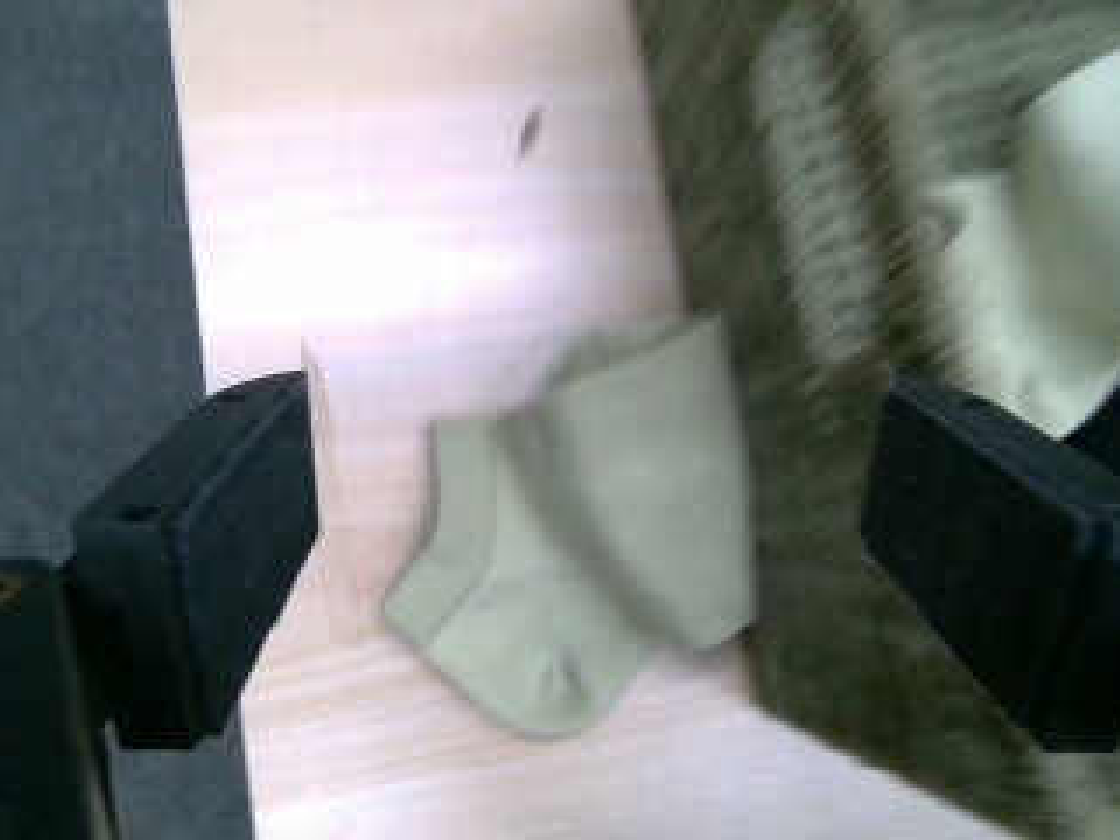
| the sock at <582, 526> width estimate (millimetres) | 113 |
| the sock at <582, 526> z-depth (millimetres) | 208 |
